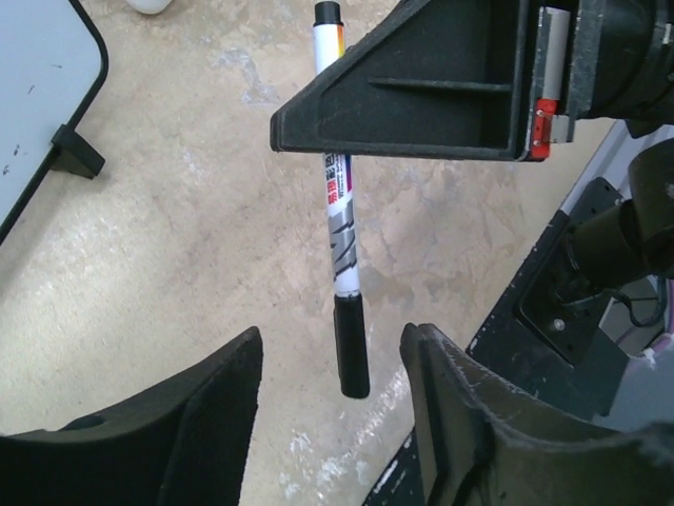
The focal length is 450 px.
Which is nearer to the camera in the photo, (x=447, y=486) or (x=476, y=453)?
(x=476, y=453)

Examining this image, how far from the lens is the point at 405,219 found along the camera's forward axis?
1.170ft

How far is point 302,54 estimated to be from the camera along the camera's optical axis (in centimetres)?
38.4

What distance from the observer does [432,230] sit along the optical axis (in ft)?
1.186

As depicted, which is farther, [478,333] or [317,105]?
[478,333]

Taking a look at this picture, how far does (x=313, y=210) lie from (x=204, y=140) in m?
0.090

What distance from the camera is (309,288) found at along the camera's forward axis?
12.19 inches

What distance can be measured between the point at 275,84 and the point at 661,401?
42.0 cm

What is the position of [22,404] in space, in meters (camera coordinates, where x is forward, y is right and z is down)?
(0.238, -0.159, 0.077)

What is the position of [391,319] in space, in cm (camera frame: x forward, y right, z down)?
(32.1, 3.9, 4.8)

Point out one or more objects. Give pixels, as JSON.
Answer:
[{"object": "black cap", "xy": [352, 353]}, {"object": "marker", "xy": [343, 253]}]

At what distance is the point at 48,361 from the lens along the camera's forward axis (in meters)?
0.248

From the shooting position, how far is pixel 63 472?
0.049 m

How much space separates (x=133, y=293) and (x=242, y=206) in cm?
9.0

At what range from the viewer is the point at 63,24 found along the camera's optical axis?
0.846ft

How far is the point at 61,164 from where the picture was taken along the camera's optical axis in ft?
0.912

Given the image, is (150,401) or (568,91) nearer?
(150,401)

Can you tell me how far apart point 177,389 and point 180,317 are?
0.197 metres
